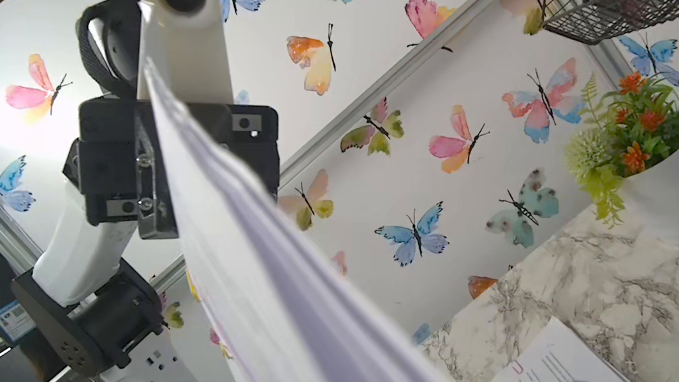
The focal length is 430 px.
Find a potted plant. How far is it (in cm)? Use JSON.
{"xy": [639, 161], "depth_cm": 49.2}
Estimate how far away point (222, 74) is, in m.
0.221
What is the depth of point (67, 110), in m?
0.794
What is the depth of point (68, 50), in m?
0.787
